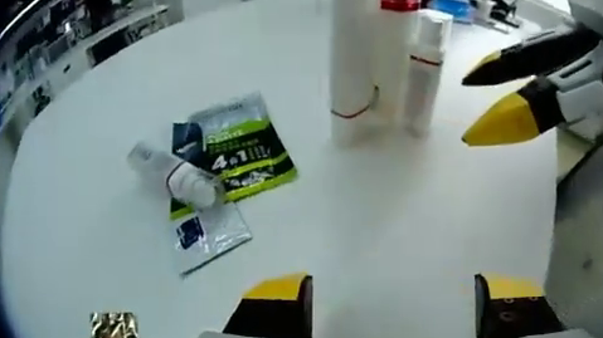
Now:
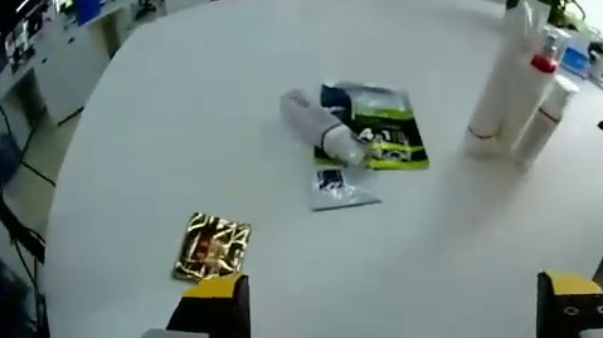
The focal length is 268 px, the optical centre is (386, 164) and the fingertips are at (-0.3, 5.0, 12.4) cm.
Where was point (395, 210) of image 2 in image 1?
[273, 240]
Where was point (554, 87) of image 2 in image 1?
[421, 24]
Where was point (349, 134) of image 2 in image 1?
[194, 172]
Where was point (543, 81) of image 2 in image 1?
[404, 22]
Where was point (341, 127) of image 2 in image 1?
[183, 167]
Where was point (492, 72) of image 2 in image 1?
[333, 31]
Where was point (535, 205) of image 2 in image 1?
[446, 170]
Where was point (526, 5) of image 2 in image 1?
out of view
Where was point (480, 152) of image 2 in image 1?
[357, 134]
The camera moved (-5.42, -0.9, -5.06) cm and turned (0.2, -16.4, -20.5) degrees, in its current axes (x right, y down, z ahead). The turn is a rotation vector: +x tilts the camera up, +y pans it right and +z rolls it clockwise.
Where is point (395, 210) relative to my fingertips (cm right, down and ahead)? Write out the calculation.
Same point in image 1: (273, 240)
Lens distortion: too large to triangulate
Depth: about 23.5 cm
Right of the camera = (x - centre x) * depth / focal length = (395 - 386) * 23.5 / 268 = 0.8 cm
Down from the camera = (y - centre y) * depth / focal length = (210 - 164) * 23.5 / 268 = 4.0 cm
From the fingertips = (right, down, depth) - fingertips = (0.8, 4.0, 23.5) - (-0.3, 5.0, 12.4) = (1.1, -1.0, 11.1) cm
Between the fingers? no
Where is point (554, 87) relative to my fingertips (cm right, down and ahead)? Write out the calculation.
Same point in image 1: (421, 24)
Lens distortion: too large to triangulate
Depth: about 23.1 cm
Right of the camera: about 17.6 cm
Down from the camera: about -8.1 cm
From the fingertips = (right, down, depth) - fingertips = (17.6, -8.1, 23.1) - (-0.3, 5.0, 12.4) = (17.9, -13.1, 10.7) cm
Between the fingers? no
